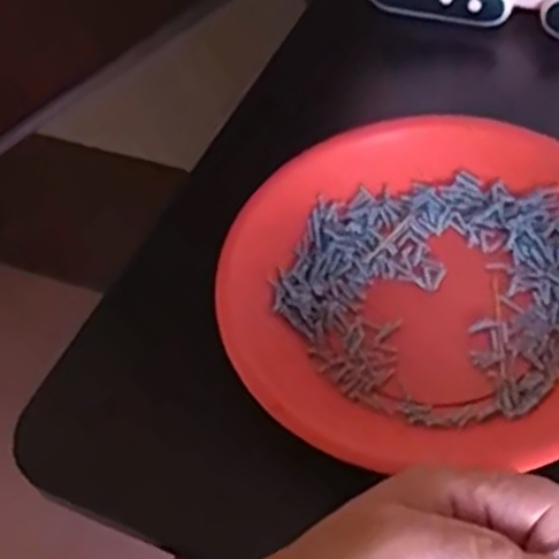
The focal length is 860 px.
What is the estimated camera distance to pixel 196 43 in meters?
1.819

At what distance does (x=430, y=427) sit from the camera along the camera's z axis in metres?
0.362

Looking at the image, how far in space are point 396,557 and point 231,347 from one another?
0.466ft

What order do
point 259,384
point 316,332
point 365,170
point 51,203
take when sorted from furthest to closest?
point 51,203 → point 365,170 → point 316,332 → point 259,384

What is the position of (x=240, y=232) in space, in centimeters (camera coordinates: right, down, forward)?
(-1.8, -2.2, 41.6)

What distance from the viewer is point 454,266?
1.352 feet

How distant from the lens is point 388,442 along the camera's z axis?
0.356 m

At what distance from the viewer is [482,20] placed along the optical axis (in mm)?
504

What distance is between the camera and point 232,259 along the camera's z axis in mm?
407

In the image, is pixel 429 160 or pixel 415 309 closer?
pixel 415 309

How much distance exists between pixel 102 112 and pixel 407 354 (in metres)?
1.445

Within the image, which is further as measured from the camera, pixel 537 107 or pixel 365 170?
pixel 537 107

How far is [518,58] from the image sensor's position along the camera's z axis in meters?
0.522

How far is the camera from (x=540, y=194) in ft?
1.367

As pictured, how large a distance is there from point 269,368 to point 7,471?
1.326m

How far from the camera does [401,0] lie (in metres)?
0.511

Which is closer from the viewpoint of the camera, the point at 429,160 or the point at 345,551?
the point at 345,551

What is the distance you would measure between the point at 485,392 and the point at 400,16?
25.4 centimetres

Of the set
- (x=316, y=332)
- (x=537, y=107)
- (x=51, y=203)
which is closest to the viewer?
(x=316, y=332)

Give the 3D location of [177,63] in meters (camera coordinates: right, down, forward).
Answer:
(-0.207, -0.441, 1.804)

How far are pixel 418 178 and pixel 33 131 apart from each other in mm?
1311

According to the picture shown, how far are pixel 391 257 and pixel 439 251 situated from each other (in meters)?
0.024

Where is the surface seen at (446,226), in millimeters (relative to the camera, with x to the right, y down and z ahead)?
(83, -27, 426)
